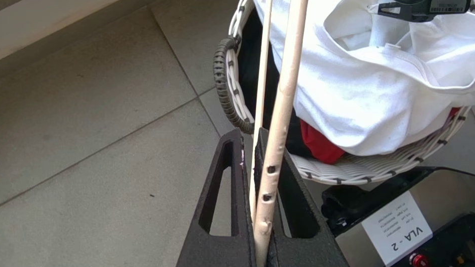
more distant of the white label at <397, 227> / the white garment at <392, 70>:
the white label
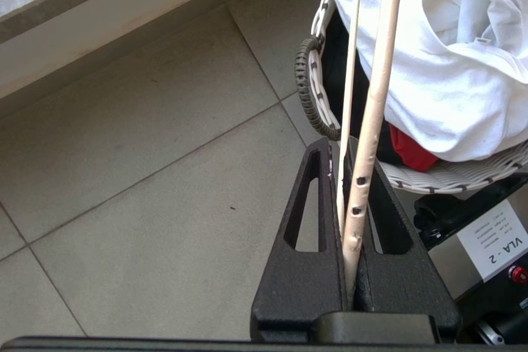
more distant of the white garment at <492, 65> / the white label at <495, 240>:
the white label
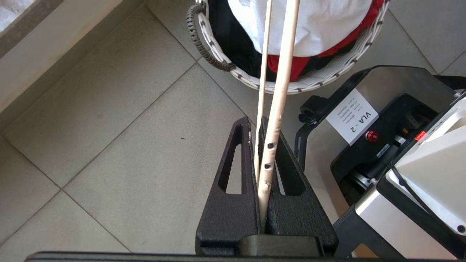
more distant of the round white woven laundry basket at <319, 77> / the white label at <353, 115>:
the white label
